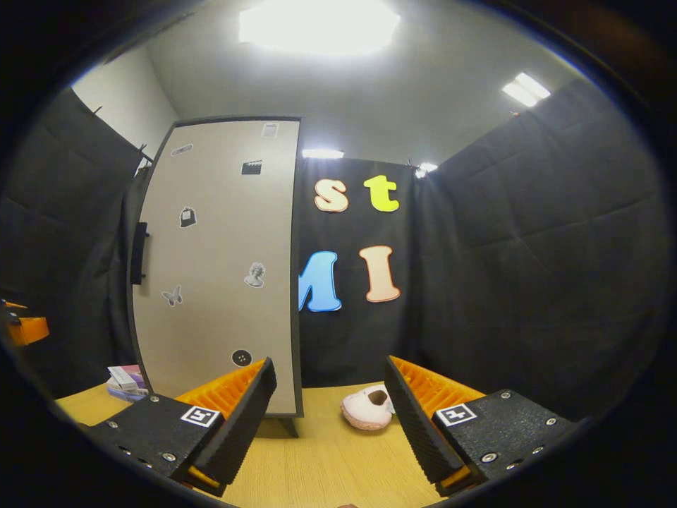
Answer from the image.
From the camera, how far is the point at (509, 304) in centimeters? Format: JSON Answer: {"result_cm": 54.9}
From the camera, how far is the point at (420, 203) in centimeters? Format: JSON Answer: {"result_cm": 107.7}
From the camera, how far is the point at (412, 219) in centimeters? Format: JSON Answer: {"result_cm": 112.4}
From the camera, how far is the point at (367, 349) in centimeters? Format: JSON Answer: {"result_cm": 94.8}
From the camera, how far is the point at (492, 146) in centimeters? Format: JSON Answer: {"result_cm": 66.0}
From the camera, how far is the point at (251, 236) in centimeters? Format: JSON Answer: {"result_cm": 41.1}
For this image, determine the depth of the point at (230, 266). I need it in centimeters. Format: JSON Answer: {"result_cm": 39.4}
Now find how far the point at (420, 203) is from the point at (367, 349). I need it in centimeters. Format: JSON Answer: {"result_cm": 85.1}
